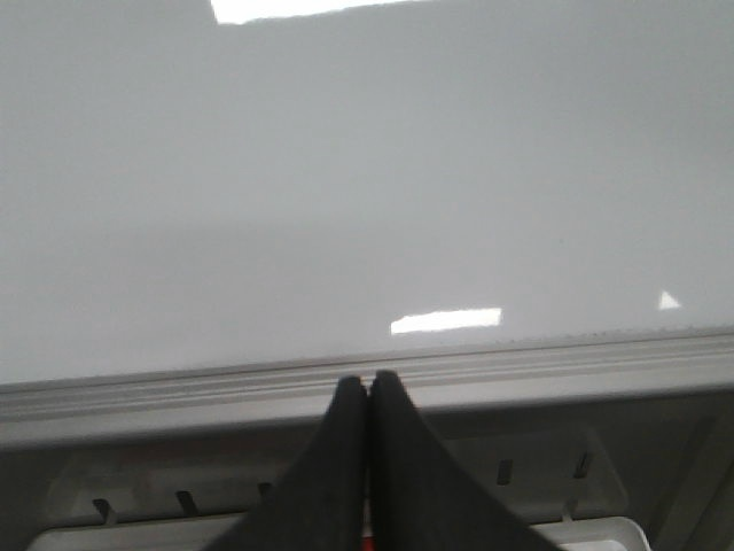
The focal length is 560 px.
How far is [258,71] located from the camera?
0.641 feet

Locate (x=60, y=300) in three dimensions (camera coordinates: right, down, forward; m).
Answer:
(-0.104, 0.012, 0.189)

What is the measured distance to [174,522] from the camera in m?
0.301

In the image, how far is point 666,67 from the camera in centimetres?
19.7

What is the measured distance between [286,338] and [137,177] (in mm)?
74

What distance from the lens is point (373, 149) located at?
197 mm

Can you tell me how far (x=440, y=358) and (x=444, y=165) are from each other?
2.64 inches

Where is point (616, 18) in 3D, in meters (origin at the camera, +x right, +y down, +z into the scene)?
(0.085, -0.085, 0.198)

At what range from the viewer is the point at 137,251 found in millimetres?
192

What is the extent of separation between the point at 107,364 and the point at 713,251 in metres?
0.212

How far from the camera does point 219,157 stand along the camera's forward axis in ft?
0.635

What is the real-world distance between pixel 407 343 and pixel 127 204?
0.106 m

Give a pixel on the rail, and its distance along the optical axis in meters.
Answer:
[549, 363], 0.186 meters

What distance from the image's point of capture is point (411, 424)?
0.091m

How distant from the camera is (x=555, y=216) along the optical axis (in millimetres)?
197
